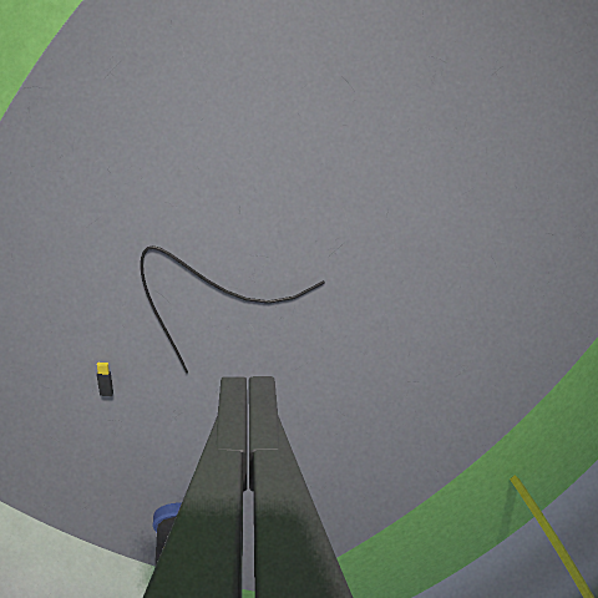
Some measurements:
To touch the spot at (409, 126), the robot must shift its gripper 0.143 meters right, 0.101 meters up and 0.229 meters forward.
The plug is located 0.287 meters from the end effector's fingertips.
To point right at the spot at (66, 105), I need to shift 0.149 meters left and 0.121 meters up.
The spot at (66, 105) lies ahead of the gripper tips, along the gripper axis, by 0.201 meters.
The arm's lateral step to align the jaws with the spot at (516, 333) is 0.348 meters right.
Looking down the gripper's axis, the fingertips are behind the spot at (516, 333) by 0.252 meters.
